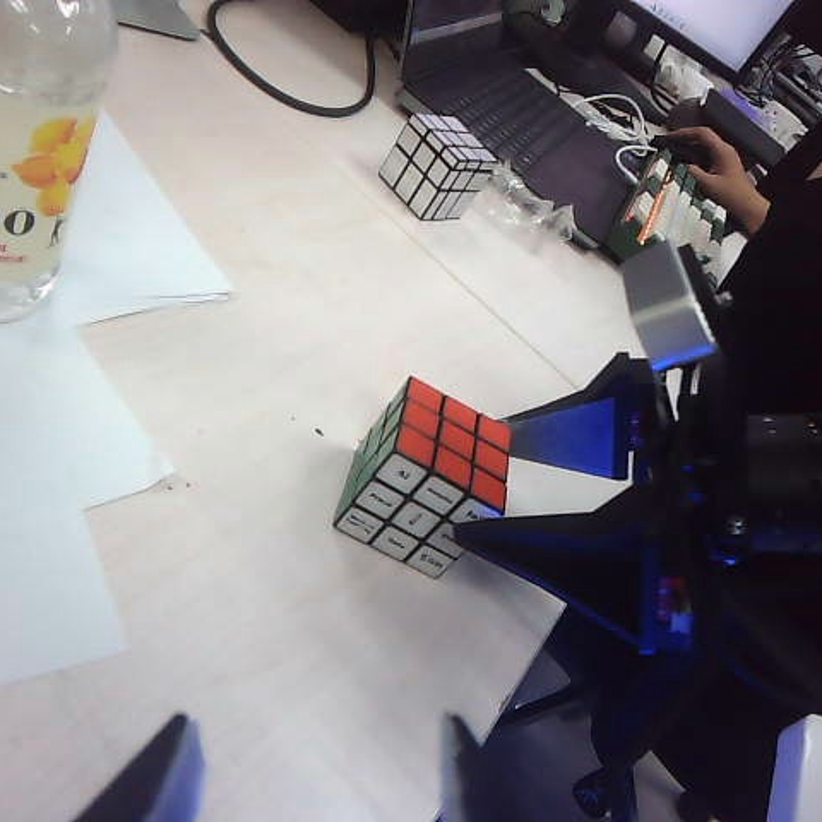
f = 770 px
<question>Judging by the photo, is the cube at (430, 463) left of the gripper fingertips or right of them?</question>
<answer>Right.</answer>
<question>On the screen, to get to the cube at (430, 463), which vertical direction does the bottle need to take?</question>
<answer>Down.</answer>
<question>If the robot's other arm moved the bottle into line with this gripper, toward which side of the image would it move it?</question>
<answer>Right.</answer>
